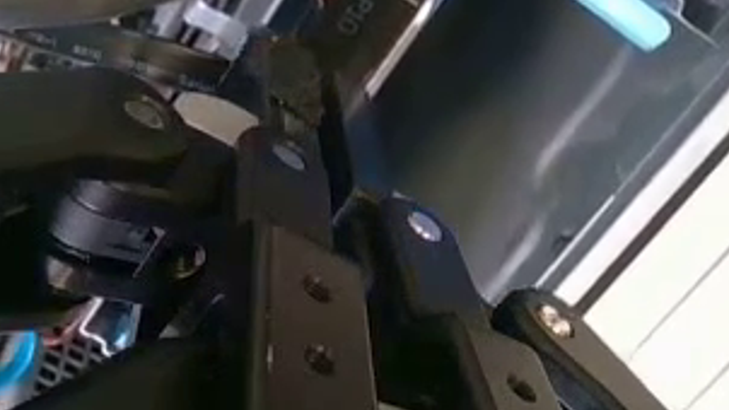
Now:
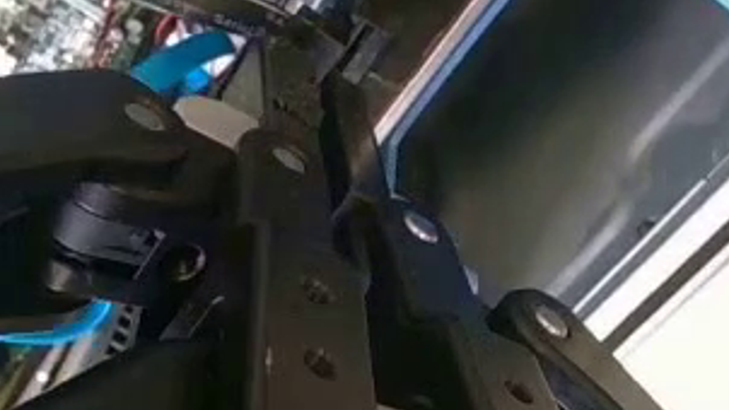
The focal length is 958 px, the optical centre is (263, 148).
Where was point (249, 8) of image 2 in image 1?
[185, 57]
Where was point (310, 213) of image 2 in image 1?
on the gripper
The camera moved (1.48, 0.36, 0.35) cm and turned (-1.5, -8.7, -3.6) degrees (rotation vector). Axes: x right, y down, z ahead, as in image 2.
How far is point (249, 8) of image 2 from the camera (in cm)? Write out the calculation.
In image 1: (185, 57)
Lens distortion: small
With the camera's turn undone = (185, 57) rotated by (1.5, 8.7, 3.6) degrees = (337, 31)
Disparity in x = 337 - 249 = 88 px
Pixels from centre = 337 - 263 = 74 px
Depth = (focal length · move right - pixels from centre · move ahead) / disparity = (958 · 1.48 - 74 · 0.35) / 88 = (1417.84 - 25.9) / 88 = 1391.94 / 88 = 15.8 cm
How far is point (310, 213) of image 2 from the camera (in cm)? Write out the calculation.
In image 1: it moves with the camera, so can't triangulate
Estimated depth ≈ 10.9 cm
